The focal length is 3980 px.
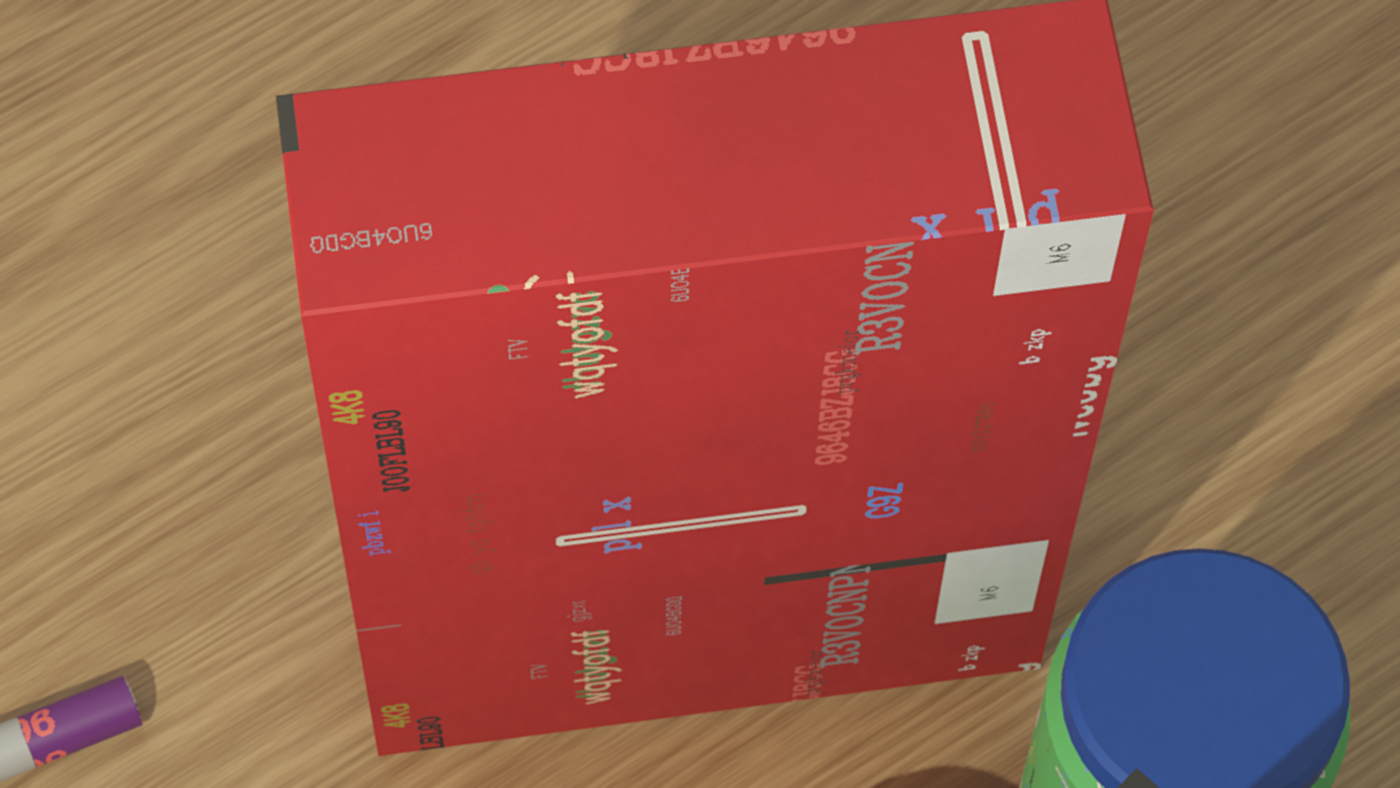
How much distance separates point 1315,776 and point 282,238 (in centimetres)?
34.2

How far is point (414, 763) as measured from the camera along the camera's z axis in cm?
105.1

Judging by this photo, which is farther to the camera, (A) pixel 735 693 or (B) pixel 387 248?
(A) pixel 735 693

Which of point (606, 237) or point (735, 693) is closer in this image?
point (606, 237)

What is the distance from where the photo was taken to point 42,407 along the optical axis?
1.094m

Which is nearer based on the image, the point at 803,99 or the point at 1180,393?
the point at 803,99

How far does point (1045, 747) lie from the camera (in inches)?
38.45

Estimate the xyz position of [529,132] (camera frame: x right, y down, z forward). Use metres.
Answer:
(-0.036, -0.055, 0.831)

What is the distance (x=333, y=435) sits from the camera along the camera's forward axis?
867 millimetres

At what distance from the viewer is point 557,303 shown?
2.707 feet

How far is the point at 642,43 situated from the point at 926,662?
212 mm

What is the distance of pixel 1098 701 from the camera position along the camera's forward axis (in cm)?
95.0

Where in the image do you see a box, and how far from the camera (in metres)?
[714,363], 0.862 metres

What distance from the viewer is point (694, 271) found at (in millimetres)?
821

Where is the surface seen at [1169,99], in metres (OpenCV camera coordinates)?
(0.135, -0.084, 1.140)

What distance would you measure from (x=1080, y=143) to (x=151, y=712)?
1.136 ft

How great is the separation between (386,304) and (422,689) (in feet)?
0.717

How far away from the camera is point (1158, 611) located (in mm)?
960
